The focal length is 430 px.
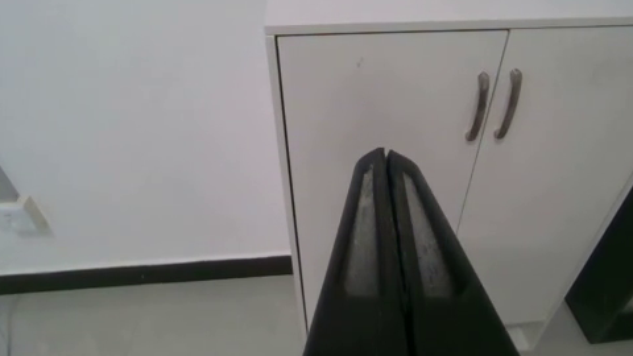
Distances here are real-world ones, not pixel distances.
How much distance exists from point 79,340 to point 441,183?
977 millimetres

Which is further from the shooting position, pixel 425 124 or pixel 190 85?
pixel 190 85

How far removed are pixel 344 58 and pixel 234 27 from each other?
354 millimetres

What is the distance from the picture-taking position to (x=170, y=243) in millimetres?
1106

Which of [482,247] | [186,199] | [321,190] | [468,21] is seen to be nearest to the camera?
[468,21]

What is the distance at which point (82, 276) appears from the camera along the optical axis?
1154 millimetres

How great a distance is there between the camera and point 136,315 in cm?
113.2

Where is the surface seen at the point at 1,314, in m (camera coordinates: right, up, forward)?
(-0.794, -0.347, 1.156)

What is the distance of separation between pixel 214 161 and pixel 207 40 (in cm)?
26.8

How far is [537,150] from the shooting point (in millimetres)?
584

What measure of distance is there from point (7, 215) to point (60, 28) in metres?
0.47

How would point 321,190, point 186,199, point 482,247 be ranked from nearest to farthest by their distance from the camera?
point 321,190
point 482,247
point 186,199

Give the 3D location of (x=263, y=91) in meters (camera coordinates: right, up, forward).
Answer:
(-0.100, 0.164, 0.836)

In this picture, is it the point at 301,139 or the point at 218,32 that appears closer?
the point at 301,139

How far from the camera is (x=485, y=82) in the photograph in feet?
1.63

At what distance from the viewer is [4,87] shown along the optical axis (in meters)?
0.82

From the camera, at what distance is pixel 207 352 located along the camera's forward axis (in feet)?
3.47

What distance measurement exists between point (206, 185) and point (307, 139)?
0.51 meters

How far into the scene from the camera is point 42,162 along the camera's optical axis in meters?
0.93

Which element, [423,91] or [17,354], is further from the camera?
[17,354]

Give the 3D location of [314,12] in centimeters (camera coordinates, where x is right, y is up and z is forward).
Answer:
(-0.1, 17.7, 46.6)

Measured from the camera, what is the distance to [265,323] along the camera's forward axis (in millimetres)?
1099

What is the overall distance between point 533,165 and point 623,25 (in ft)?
0.69
